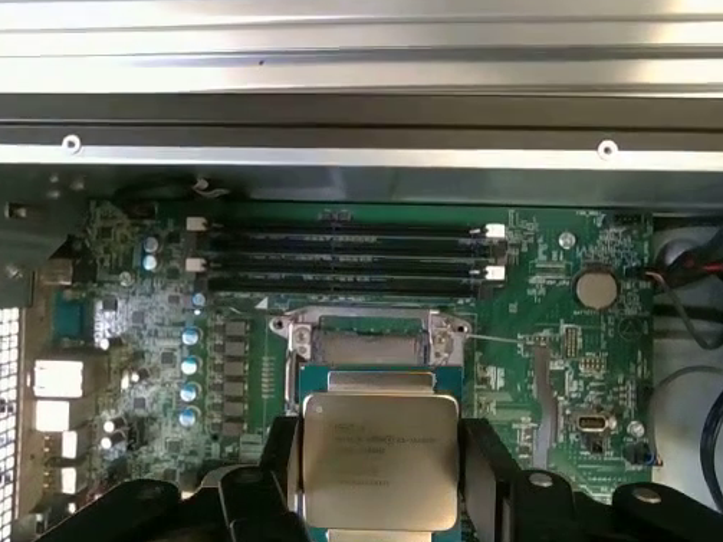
distant one of pixel (168, 391), pixel (441, 469) ... Pixel (168, 391)
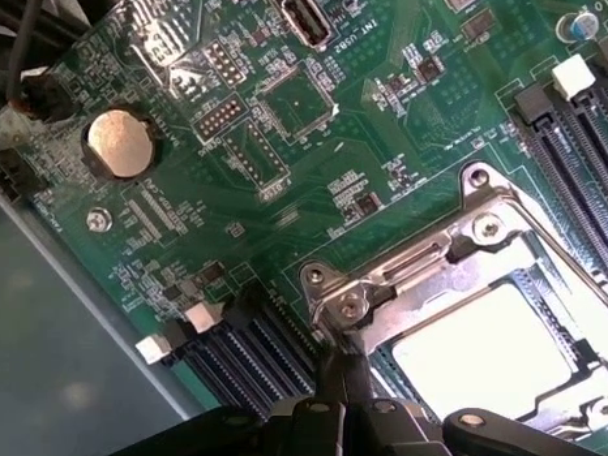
distant one of pixel (195, 256), pixel (219, 411) ... Pixel (195, 256)
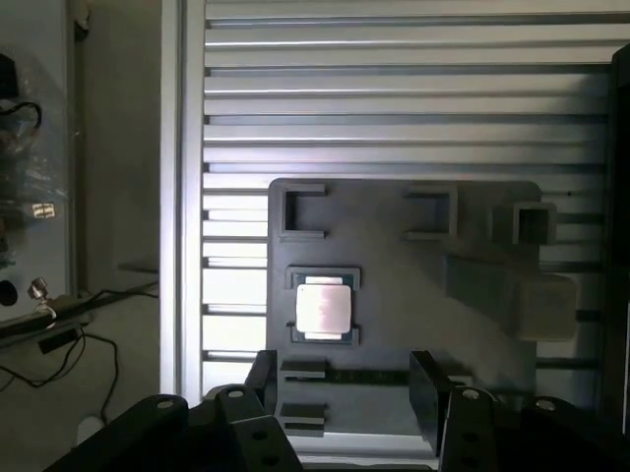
distant one of pixel (437, 416), pixel (411, 30) ... Pixel (411, 30)
